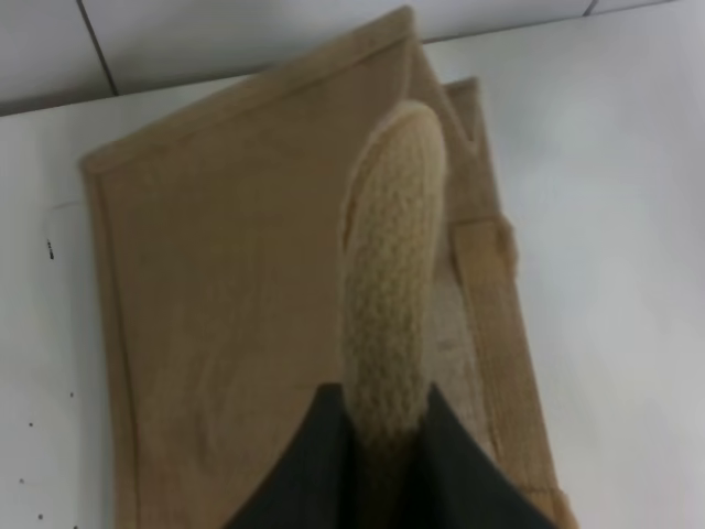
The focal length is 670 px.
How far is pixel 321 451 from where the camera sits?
9.5 centimetres

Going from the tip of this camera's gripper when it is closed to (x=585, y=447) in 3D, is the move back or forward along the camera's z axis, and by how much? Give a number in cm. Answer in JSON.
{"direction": "forward", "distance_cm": 27.0}

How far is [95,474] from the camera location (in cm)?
38.8

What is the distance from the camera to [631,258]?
430 millimetres

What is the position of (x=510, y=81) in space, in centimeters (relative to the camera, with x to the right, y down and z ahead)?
(10.1, -12.6, 45.0)

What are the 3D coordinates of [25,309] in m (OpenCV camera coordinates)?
(-0.201, 0.024, 0.406)

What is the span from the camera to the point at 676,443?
0.40m

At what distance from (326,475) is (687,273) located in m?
0.41

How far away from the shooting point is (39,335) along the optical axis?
0.40 metres

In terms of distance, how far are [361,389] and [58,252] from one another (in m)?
0.37

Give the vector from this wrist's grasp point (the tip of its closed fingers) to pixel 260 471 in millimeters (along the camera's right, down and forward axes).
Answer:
(-56, 78, 235)

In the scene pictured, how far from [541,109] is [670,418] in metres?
0.21

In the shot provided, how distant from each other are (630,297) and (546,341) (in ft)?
0.21

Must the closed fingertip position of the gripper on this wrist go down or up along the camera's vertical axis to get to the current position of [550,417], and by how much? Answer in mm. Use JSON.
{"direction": "down", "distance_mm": 57}

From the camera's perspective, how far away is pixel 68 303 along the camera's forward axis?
0.41 metres

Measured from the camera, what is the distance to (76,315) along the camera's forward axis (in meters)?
0.41

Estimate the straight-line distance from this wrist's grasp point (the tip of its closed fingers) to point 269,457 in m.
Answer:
0.25

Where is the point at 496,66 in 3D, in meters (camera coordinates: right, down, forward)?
(0.092, -0.136, 0.452)

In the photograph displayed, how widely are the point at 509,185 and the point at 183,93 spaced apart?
0.746ft

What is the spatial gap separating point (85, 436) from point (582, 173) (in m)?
0.35

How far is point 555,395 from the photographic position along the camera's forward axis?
397 millimetres

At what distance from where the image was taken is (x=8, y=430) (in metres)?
0.39
